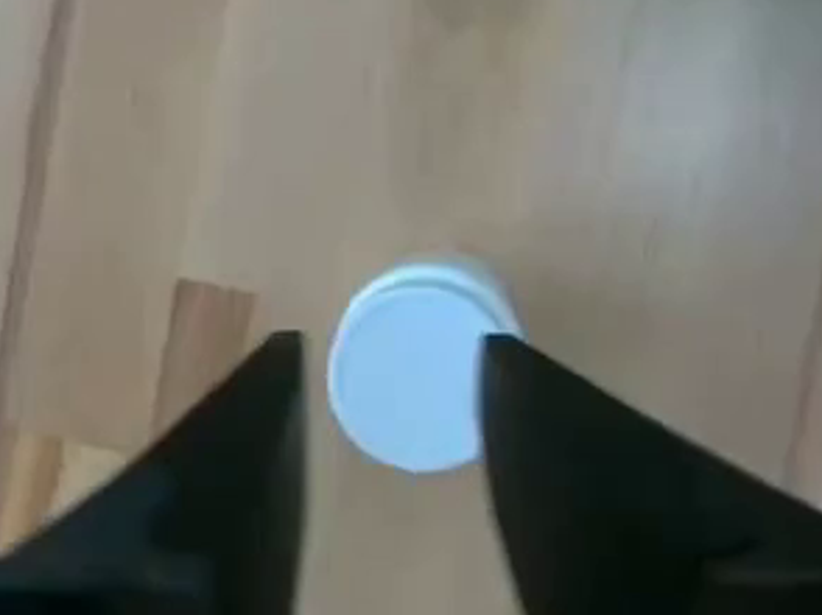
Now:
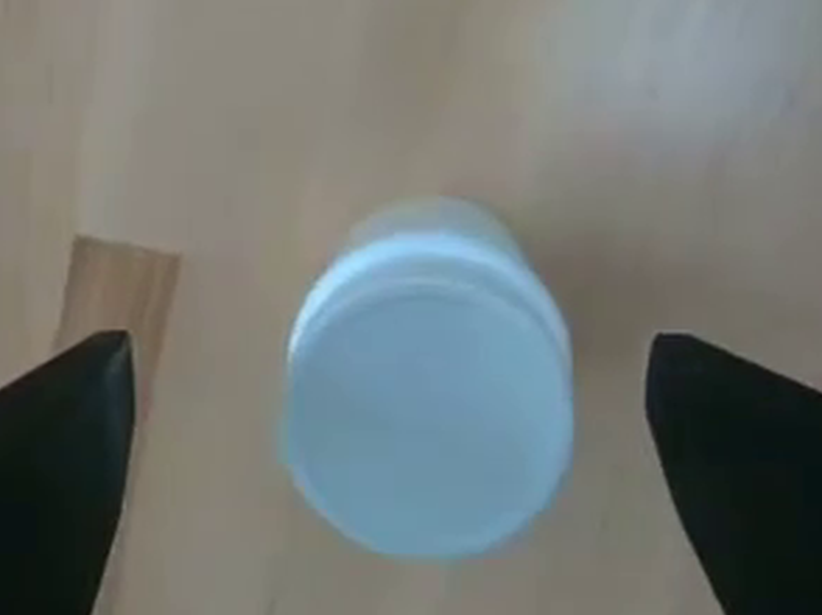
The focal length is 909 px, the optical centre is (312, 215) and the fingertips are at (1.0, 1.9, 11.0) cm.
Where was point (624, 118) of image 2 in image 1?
[579, 190]
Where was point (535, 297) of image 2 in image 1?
[502, 313]
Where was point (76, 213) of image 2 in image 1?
[180, 262]
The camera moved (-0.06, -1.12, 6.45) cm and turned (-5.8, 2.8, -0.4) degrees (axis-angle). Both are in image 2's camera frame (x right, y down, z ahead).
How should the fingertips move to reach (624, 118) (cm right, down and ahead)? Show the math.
Same point in image 1: (579, 190)
Lens distortion: small
Corrected for the turn = (579, 190) rotated by (5.8, -2.8, 0.4) degrees = (534, 100)
Parallax in x = 534 - 624 = -90 px
Pixels from centre = 534 - 312 = 222 px
Depth = (focal length * move right - pixels from centre * move ahead) / parallax = (909 * (-0.06) - 222 * 6.45) / (-90) = (-54.54 - 1431.9) / (-90) = -1486.44 / (-90) = 16.5 cm
Right of the camera = (x - centre x) * depth / focal length = (624 - 312) * 16.5 / 909 = 5.7 cm
Down from the camera = (y - centre y) * depth / focal length = (118 - 215) * 16.5 / 909 = -1.8 cm
Offset = (right, down, depth) - fingertips = (5.7, -1.8, 16.5) - (1.0, 1.9, 11.0) = (4.7, -3.7, 5.5) cm
Between the fingers? no
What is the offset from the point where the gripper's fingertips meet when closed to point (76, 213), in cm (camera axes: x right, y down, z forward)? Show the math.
Same point in image 1: (180, 262)
Lens distortion: small
Corrected for the turn = (180, 262) rotated by (5.8, -2.8, 0.4) degrees = (134, 169)
Parallax in x = 134 - 76 = 58 px
Pixels from centre = 134 - 312 = -178 px
Depth = (focal length * move right - pixels from centre * move ahead) / parallax = (909 * (-0.06) - (-178) * 6.45) / 58 = (-54.54 - (-1148.1)) / 58 = 1093.56 / 58 = 18.9 cm
Right of the camera = (x - centre x) * depth / focal length = (76 - 312) * 18.9 / 909 = -4.9 cm
Down from the camera = (y - centre y) * depth / focal length = (213 - 215) * 18.9 / 909 = 0.0 cm
Offset = (right, down, depth) - fingertips = (-4.9, 0.0, 18.9) - (1.0, 1.9, 11.0) = (-5.9, -1.9, 7.9) cm
Between the fingers? no
